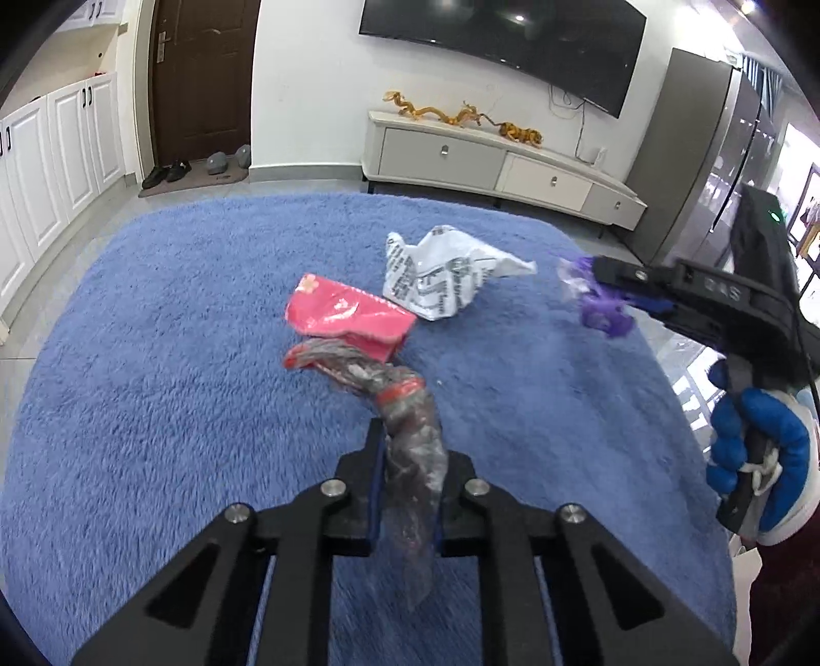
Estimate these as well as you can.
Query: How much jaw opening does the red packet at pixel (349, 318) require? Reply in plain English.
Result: The width across the red packet at pixel (349, 318) works out to 28 mm.
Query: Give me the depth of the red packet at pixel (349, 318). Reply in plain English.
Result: Measured from the camera, the red packet at pixel (349, 318) is 154 mm away.
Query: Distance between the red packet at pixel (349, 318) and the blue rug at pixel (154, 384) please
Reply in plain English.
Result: From the red packet at pixel (349, 318) to the blue rug at pixel (154, 384) it is 133 mm.
